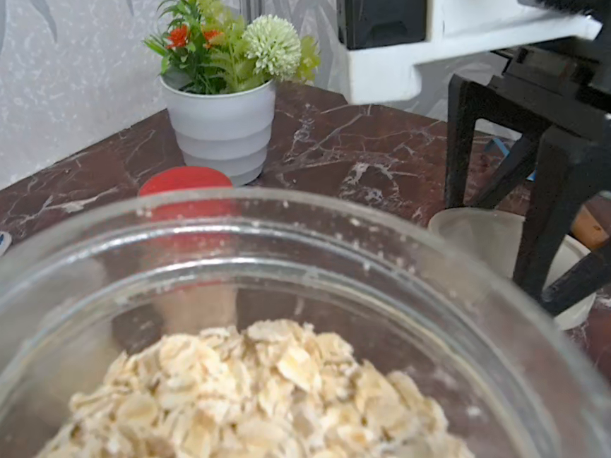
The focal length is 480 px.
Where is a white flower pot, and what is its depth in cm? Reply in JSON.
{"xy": [224, 125], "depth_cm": 49.7}
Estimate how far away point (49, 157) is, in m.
0.651
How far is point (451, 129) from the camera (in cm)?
26.0
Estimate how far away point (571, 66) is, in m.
0.172
